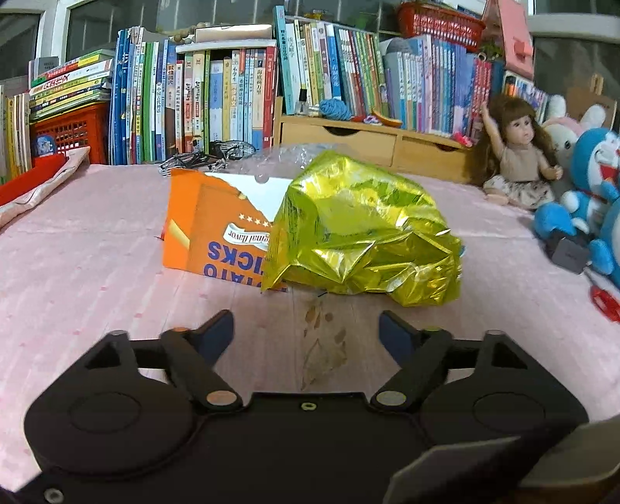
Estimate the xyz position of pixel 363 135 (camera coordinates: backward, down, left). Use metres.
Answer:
(-0.551, -0.221, -0.112)

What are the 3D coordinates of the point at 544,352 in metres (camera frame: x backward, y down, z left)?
(-0.167, 0.089, -0.196)

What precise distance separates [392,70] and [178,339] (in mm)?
633

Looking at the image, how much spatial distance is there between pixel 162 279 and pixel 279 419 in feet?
0.627

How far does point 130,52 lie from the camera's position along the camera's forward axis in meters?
0.396

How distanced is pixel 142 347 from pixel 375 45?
0.668 m

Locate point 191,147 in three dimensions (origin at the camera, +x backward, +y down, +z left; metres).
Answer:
(-0.558, -0.206, 0.247)

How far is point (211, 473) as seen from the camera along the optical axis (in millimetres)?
38

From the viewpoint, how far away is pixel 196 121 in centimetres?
53.3

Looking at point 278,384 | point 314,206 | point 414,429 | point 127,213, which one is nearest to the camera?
point 414,429

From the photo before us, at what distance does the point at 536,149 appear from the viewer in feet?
1.463

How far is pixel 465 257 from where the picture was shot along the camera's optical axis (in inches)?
11.27

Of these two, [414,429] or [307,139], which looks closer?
[414,429]

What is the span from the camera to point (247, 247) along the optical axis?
20.7 centimetres

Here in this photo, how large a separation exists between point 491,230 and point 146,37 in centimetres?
71.7

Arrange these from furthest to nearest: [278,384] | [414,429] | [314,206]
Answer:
1. [314,206]
2. [278,384]
3. [414,429]

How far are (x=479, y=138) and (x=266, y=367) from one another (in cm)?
61.9

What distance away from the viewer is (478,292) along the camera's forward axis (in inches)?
9.21

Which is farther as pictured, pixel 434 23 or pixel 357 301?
pixel 434 23

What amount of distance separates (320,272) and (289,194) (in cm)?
6.0

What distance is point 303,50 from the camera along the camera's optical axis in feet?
1.661

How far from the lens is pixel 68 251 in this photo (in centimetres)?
22.4

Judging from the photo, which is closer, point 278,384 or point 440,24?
point 278,384
